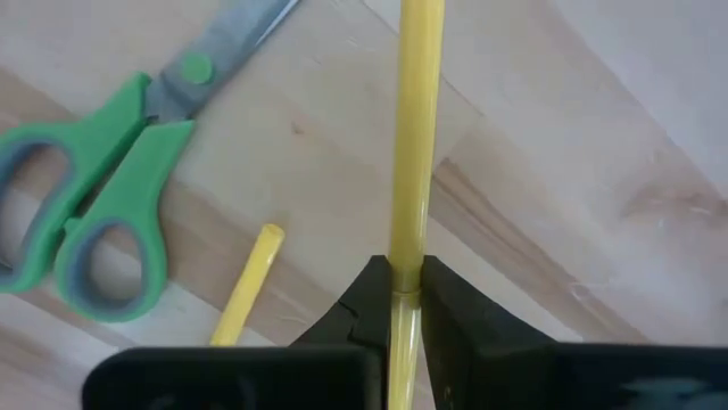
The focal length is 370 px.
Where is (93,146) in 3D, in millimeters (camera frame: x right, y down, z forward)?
(-97, -22, 130)

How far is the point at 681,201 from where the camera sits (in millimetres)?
164

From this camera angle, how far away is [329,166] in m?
0.15

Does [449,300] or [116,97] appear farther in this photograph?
[116,97]

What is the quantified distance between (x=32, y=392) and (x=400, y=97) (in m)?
0.22

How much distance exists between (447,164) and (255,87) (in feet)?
0.26

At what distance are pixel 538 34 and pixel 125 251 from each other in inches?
7.25

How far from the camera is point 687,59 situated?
0.14 meters

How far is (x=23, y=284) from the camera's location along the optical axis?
14.2cm

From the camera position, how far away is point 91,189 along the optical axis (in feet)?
0.45

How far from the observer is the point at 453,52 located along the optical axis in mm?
137

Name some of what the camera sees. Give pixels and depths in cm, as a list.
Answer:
- yellow pencil (411,126): 8.6 cm
- green-handled scissors (85,193): 13.5 cm

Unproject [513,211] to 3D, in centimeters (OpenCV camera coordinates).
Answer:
(6.4, 0.2, 15.9)

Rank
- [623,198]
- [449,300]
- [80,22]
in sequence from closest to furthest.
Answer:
[449,300], [80,22], [623,198]

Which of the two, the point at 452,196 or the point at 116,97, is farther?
the point at 452,196

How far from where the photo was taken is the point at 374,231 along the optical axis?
0.16 metres

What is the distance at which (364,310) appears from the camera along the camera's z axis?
0.07 metres

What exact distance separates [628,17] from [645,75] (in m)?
0.02
